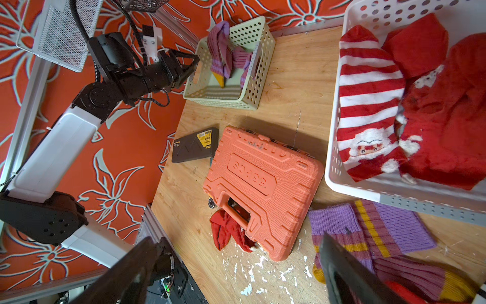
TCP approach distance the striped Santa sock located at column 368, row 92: 19.4 cm
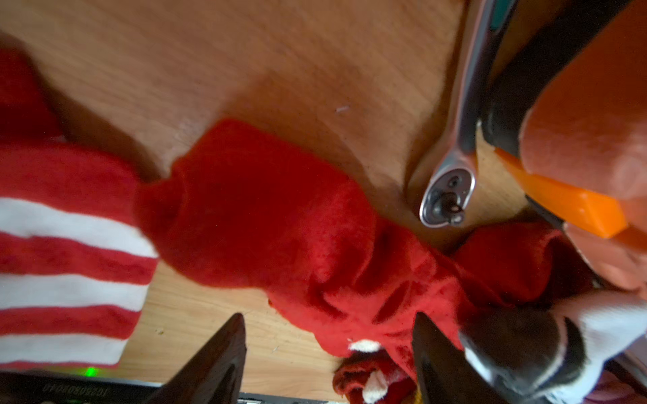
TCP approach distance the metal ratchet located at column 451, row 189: 2.6 cm
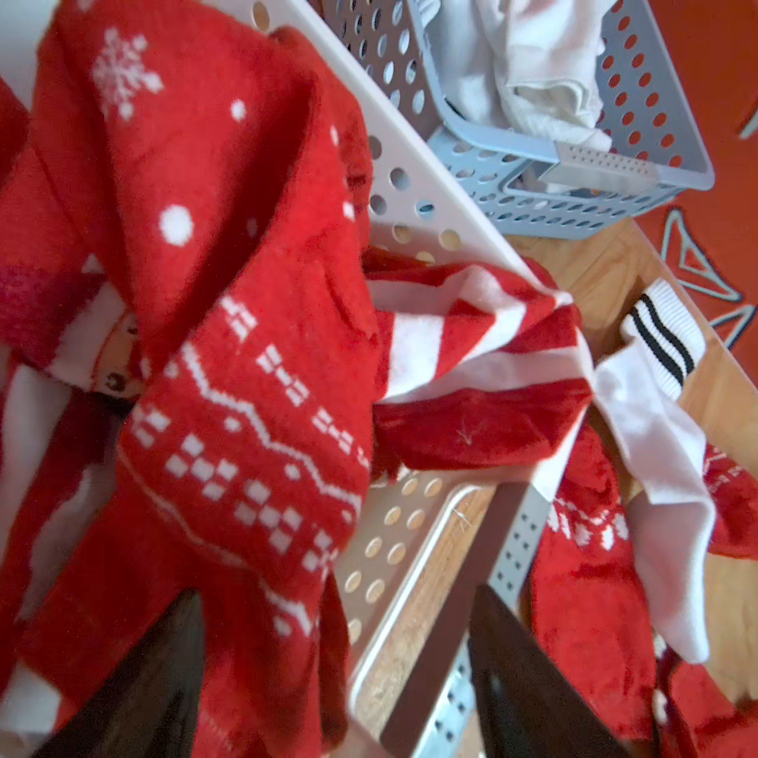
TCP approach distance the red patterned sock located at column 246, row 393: 1.2 cm
